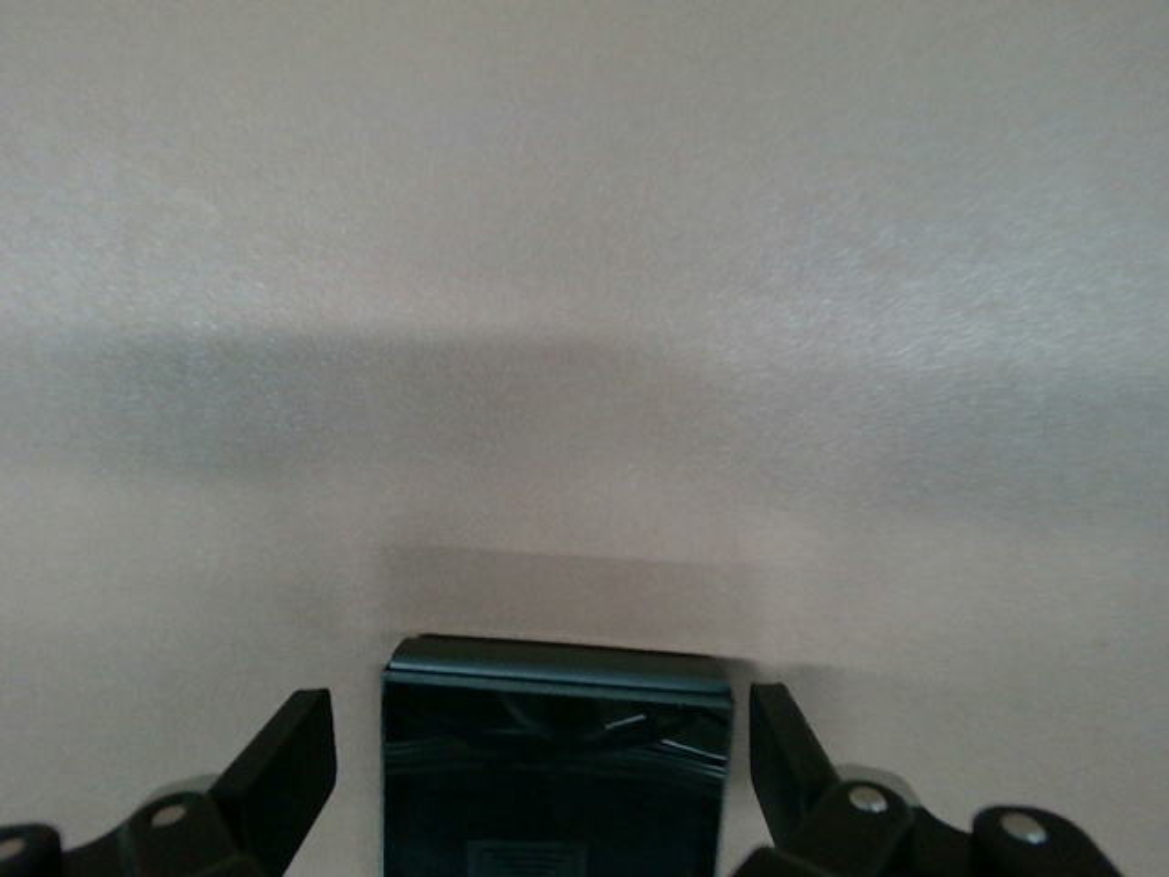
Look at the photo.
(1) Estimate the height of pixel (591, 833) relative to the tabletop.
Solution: roughly 0.016 metres
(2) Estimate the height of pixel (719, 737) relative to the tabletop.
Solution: roughly 0.016 metres
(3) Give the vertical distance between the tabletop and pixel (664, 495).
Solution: roughly 0.000 metres
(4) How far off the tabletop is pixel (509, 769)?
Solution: roughly 0.017 metres
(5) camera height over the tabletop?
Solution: roughly 0.153 metres
